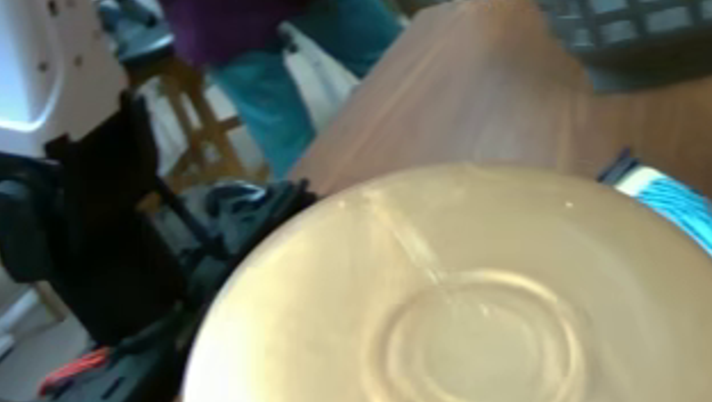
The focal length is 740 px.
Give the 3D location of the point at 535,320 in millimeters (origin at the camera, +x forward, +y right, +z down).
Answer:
(69, 17, 11)

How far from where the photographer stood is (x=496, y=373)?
6.7 cm

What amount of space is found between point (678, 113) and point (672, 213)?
0.18 metres

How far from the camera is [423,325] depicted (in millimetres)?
71

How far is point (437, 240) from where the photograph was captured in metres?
0.08

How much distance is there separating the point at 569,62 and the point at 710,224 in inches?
12.53

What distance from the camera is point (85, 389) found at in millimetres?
439

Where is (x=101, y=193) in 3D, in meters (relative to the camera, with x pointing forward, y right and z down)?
(0.405, -0.127, -0.005)

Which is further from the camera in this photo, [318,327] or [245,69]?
[245,69]

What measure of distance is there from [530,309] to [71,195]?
35.8 centimetres

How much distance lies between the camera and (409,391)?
2.67 inches

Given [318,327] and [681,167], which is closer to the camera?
[318,327]

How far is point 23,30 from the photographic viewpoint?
350 millimetres

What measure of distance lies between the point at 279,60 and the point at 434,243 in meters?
1.65

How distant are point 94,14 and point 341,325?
0.34 m

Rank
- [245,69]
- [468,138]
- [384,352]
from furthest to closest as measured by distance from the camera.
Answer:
[245,69] → [468,138] → [384,352]

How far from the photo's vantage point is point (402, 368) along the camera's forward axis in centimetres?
6.9

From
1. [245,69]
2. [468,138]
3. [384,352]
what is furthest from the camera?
[245,69]

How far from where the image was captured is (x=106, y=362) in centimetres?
45.0

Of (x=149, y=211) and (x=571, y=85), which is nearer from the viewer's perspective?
(x=149, y=211)

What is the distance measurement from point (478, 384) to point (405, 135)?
535 millimetres

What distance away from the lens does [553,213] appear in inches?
3.01

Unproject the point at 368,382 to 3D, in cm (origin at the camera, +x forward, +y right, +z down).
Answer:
(6.9, 0.1, 1.6)
